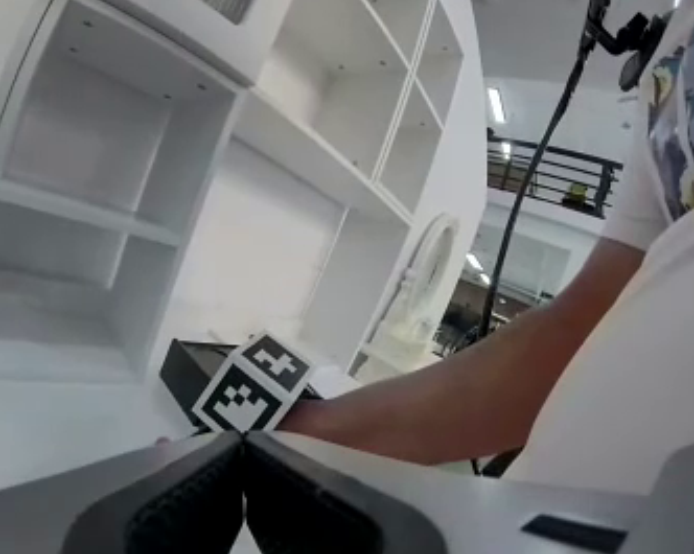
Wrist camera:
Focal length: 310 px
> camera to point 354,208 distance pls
Approximately 1.05m.
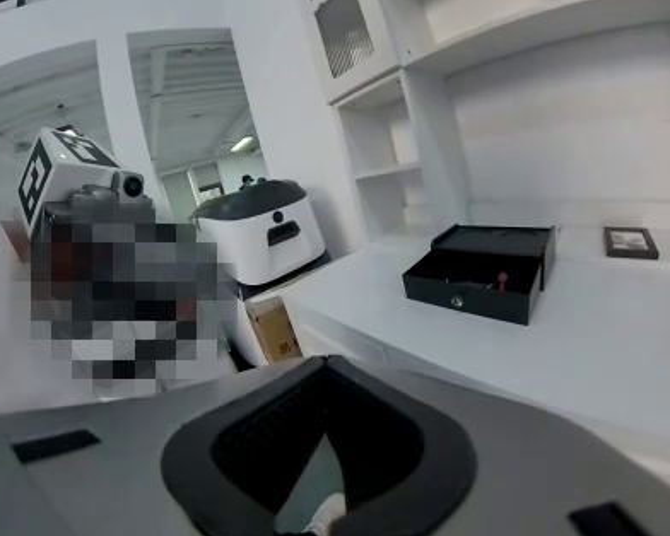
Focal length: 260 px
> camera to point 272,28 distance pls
Approximately 1.07m.
